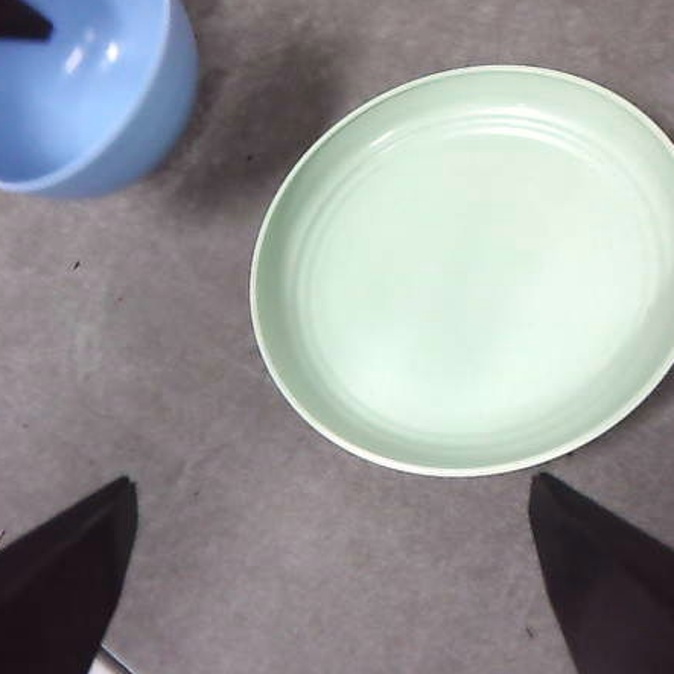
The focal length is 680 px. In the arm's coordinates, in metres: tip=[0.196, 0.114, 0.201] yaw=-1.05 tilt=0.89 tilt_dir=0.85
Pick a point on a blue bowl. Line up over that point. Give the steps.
Blue bowl: pixel (72, 114)
Where the gripper would land: (496, 593)
Gap right in the image ≈ -0.203 m
Gap up in the image ≈ 0.253 m
Image right, in the arm's axes = (cos(yaw), sin(yaw)) = (cos(-1.05), sin(-1.05)) = (0.498, -0.867)
Image up, in the arm's axes = (-sin(yaw), cos(yaw)) = (0.867, 0.498)
Move = gap right × image right + gap up × image up = -0.203 × (0.498, -0.867) + 0.253 × (0.867, 0.498) = (0.118, 0.302) m
Target = tip + move = (0.196, 0.114) + (0.118, 0.302) = (0.314, 0.416) m
Length of the move = √(0.118² + 0.302²) = 0.324 m
Lined up already (within 0.02 m)? 0.324 ≥ 0.02, so no
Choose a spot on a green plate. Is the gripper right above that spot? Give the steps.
Green plate: pixel (478, 277)
Where the gripper would land: (496, 593)
Gap right in the image ≈ 0.006 m (as if seen from straight overhead; perspective puts the point's pixel left of the landing spot)
Gap up in the image ≈ 0.137 m
Image right, in the arm's axes = (cos(yaw), sin(yaw)) = (cos(-1.05), sin(-1.05)) = (0.498, -0.867)
Image up, in the arm's axes = (-sin(yaw), cos(yaw)) = (0.867, 0.498)
Move = gap right × image right + gap up × image up = 0.006 × (0.498, -0.867) + 0.137 × (0.867, 0.498) = (0.122, 0.063) m
Target = tip + move = (0.196, 0.114) + (0.122, 0.063) = (0.318, 0.177) m
Length of the move = √(0.122² + 0.063²) = 0.137 m
Lined up (within 0.02 m)? 0.137 ≥ 0.02, so no
